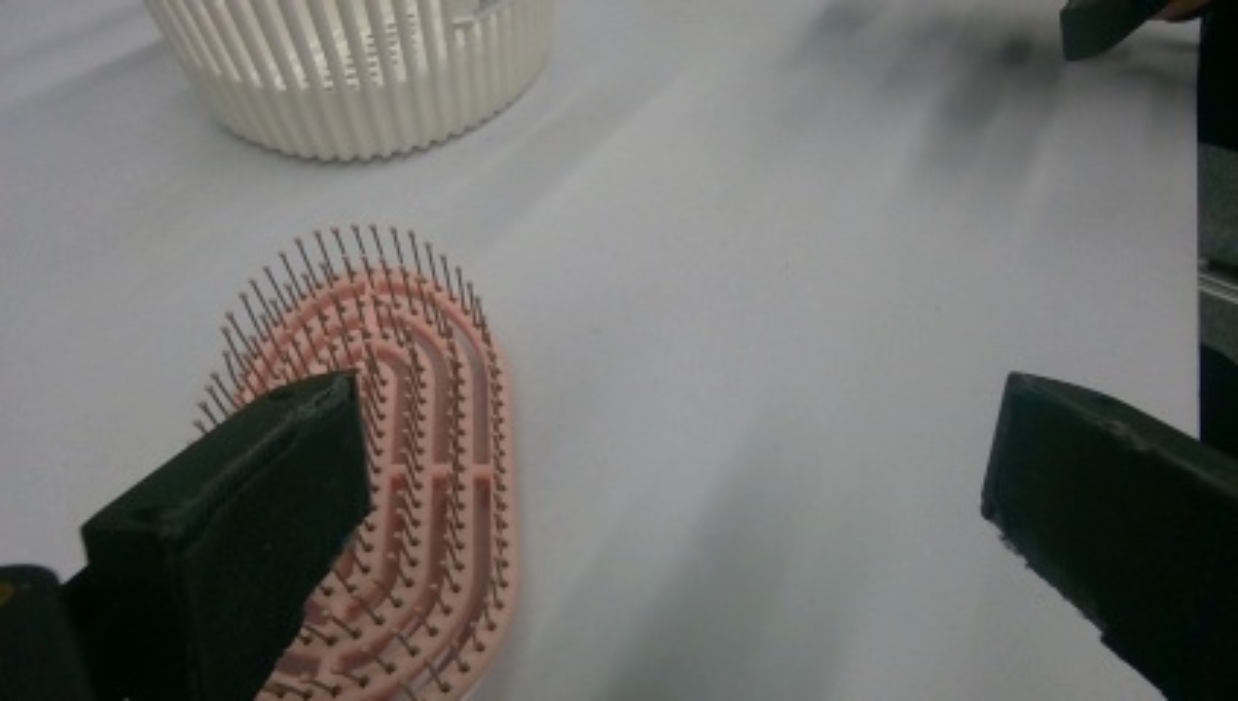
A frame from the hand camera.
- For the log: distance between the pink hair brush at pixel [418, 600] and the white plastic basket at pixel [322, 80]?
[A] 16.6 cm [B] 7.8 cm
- A
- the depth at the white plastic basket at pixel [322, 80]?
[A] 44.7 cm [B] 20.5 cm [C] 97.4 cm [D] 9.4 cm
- B
